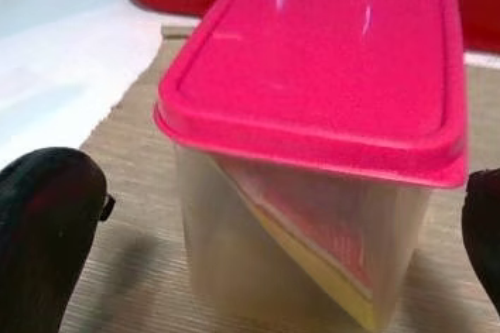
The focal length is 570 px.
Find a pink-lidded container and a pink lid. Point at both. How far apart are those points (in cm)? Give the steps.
Pink-lidded container: at (311, 107), depth ≈ 11.3 cm
Pink lid: at (319, 65), depth ≈ 12.7 cm
Difference in the image plane ≈ 1.1 cm
Depth difference = 12.7 - 11.3 = 1.4 cm
Straight-line distance = √(difference in the image plane² + depth difference²) = √(1.1² + 1.4²) = 1.8 cm
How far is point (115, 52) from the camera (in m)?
0.28
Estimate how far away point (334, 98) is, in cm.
11.5
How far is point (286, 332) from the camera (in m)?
0.14
